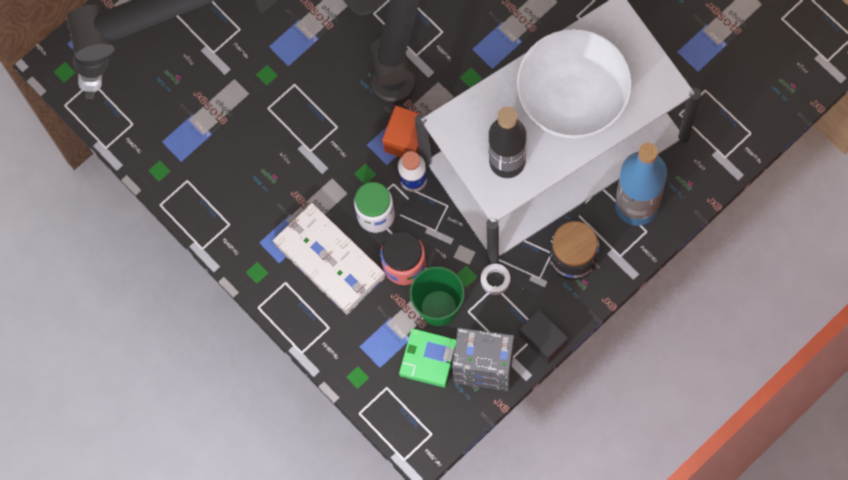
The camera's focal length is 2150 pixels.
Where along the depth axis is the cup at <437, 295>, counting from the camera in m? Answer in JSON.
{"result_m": 3.68}
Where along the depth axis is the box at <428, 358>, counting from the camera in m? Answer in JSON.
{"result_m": 3.63}
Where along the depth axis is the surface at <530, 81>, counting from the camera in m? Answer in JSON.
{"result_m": 3.50}
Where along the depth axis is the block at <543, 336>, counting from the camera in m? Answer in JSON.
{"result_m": 3.60}
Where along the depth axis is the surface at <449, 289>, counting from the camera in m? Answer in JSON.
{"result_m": 3.66}
